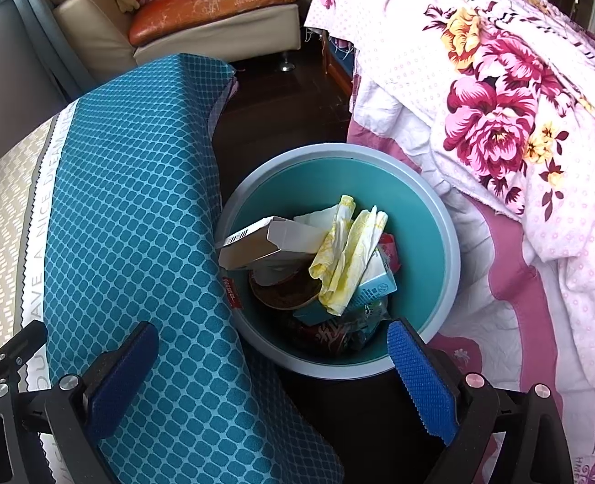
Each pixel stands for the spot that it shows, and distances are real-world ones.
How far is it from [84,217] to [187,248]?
134 mm

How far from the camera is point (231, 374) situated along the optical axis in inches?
6.30

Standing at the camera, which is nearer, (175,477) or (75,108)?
(175,477)

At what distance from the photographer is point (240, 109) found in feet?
3.405

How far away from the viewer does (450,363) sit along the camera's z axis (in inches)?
3.08

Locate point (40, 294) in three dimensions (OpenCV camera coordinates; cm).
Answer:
(-25.0, 5.2, 18.7)

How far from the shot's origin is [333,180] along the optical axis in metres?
0.335

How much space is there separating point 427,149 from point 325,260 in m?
0.262

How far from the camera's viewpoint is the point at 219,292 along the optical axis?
0.187 meters

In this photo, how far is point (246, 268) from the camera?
0.265 m

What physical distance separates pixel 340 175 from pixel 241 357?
0.778 ft

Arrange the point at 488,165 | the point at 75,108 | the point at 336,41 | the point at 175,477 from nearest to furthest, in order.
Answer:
1. the point at 175,477
2. the point at 488,165
3. the point at 75,108
4. the point at 336,41

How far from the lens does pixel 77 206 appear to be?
22.7 centimetres

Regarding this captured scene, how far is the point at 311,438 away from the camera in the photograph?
0.237 meters

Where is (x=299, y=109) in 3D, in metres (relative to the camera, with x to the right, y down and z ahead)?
(0.014, -0.523, 1.025)

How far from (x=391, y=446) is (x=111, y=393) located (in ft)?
1.532

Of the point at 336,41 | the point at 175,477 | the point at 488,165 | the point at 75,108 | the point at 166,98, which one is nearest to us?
the point at 175,477

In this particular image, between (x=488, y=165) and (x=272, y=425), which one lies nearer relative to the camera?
(x=272, y=425)

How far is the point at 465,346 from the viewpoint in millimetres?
377

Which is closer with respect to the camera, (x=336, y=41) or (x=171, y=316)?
(x=171, y=316)

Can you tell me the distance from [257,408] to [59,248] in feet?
0.791

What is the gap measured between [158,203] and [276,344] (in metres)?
0.164

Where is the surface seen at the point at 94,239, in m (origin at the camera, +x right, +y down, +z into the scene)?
(-0.184, -0.002, 0.208)
